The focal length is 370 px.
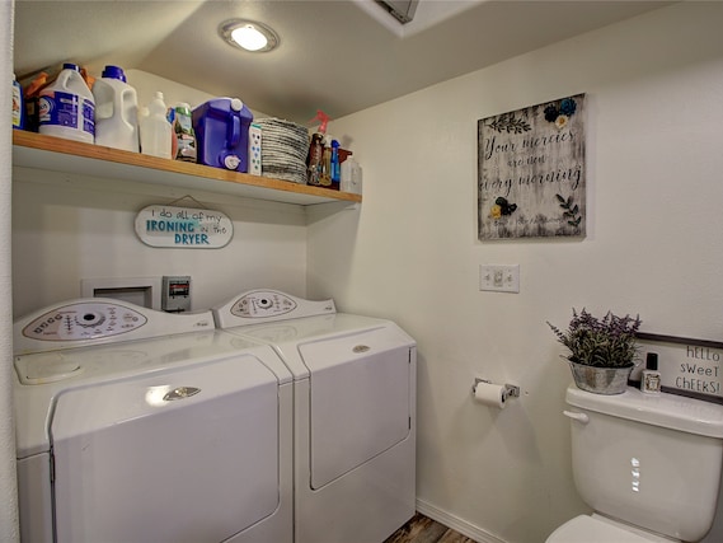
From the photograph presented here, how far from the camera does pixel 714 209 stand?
43.8 inches

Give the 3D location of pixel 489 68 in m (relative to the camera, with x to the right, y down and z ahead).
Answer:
(0.56, -0.88, 1.58)

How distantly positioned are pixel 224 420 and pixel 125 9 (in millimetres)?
1311

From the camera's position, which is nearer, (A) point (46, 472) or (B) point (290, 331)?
(A) point (46, 472)

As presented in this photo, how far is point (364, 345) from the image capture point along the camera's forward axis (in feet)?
5.22

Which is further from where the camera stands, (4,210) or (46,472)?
(46,472)

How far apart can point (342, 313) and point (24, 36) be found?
1668mm

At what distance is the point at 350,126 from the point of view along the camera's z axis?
2.14 meters

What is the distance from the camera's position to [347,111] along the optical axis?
2.09 m

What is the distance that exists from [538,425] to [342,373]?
82 cm

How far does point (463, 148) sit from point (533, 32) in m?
0.49

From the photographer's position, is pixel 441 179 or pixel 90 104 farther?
pixel 441 179

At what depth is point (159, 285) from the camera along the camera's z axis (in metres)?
1.75

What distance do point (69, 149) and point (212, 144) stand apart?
48cm

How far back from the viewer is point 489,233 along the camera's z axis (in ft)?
5.20

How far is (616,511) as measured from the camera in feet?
3.74

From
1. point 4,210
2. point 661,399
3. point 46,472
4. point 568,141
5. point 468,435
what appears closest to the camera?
point 4,210

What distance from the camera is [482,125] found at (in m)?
1.60

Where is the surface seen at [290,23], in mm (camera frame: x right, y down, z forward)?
(-249, -876, 1325)

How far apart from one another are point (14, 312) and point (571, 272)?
209 cm

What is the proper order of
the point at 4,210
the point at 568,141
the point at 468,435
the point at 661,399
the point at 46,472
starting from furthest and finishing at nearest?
the point at 468,435 → the point at 568,141 → the point at 661,399 → the point at 46,472 → the point at 4,210

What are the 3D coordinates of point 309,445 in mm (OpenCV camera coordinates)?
(-180, 612, 1310)

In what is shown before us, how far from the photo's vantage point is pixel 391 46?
1.45m
